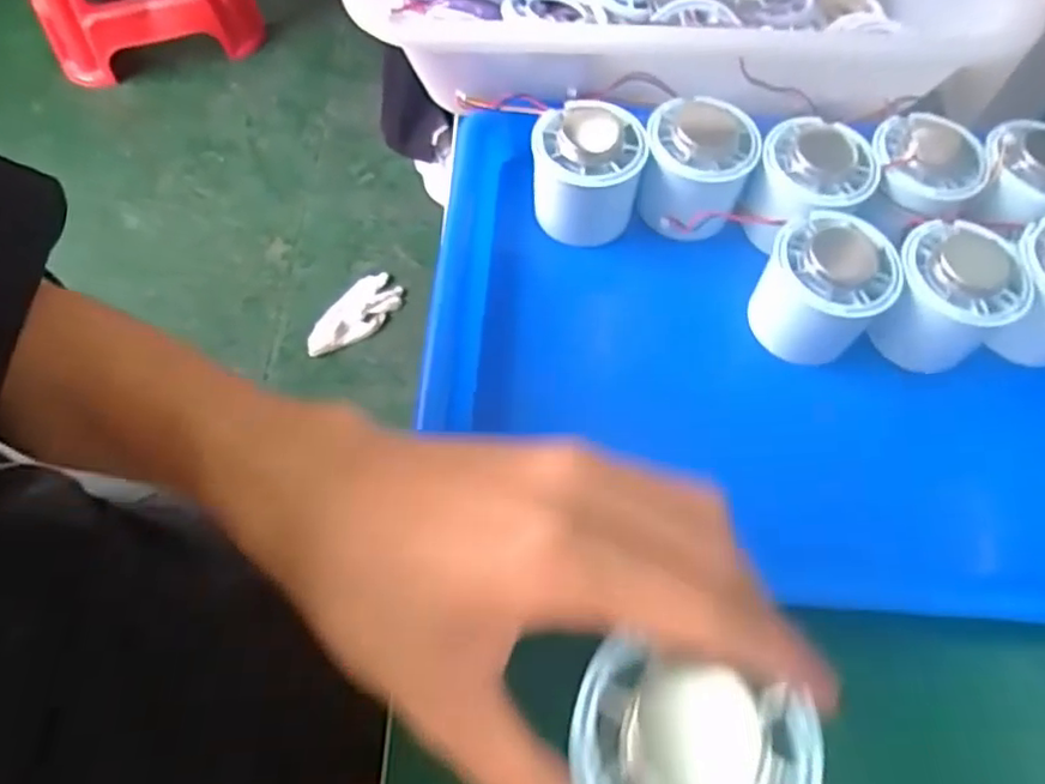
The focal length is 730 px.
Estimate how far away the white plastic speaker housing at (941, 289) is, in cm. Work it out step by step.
Endpoints: (885, 313), (1028, 312)
Real size ≈ 6.6 cm
Apparent size = √((1028 - 885)² + (313 - 312)²) = 143 px
Depth = focal length × real size / apparent size = 730 × 6.6 / 143 = 33.7 cm
